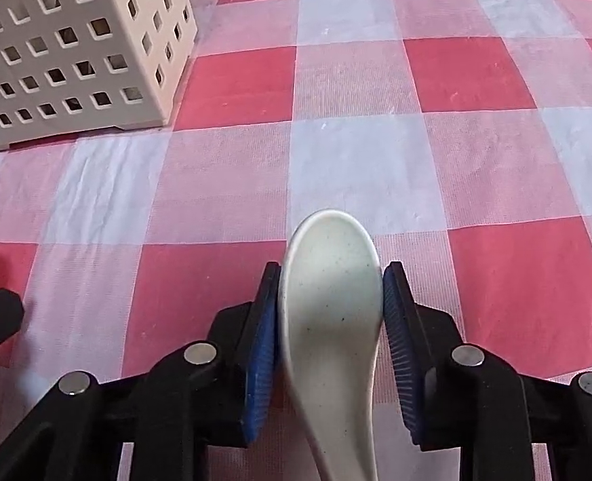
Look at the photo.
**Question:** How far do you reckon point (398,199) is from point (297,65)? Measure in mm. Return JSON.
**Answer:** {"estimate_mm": 94}

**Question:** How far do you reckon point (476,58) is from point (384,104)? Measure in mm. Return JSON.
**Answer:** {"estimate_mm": 62}

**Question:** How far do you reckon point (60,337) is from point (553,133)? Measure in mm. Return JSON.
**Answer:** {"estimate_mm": 221}

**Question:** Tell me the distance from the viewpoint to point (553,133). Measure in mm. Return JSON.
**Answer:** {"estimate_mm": 154}

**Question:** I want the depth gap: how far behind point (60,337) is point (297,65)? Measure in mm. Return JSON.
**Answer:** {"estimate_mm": 55}

